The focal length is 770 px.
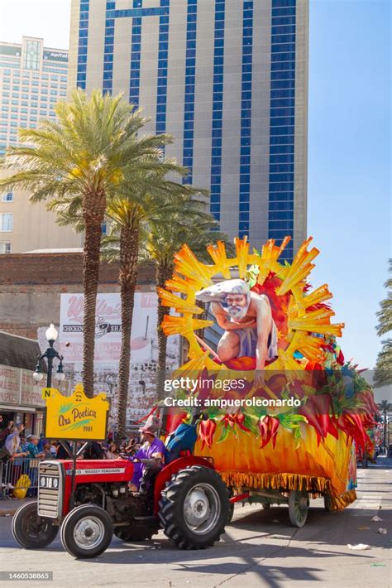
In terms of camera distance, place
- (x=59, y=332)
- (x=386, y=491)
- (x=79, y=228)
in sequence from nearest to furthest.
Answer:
1. (x=386, y=491)
2. (x=79, y=228)
3. (x=59, y=332)

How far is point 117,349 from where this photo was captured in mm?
52094

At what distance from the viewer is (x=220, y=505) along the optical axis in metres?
11.4

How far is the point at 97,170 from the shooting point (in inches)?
993

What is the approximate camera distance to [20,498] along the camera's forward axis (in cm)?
1867

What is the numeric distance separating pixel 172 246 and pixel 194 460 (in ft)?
79.4

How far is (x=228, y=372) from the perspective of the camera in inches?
552

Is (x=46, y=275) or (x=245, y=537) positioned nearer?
(x=245, y=537)

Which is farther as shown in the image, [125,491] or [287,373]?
[287,373]

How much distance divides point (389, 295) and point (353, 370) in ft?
96.6

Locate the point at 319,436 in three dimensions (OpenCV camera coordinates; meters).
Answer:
(2.15, 2.49, 13.34)

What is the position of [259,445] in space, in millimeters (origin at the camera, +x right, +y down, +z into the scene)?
(1102, 2629, 13344)

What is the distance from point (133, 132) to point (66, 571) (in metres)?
20.4

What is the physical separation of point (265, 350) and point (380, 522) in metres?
4.52

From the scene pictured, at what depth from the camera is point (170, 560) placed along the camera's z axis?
403 inches

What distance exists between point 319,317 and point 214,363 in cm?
213

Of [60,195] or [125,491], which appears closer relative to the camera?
[125,491]

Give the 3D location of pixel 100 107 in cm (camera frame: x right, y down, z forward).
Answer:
(-333, -651, 2673)

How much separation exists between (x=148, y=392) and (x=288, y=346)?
37758 millimetres

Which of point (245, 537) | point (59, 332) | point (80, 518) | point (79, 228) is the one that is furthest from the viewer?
point (59, 332)

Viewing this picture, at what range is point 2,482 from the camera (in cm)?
1839

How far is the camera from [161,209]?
105 ft

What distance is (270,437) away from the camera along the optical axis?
43.4ft
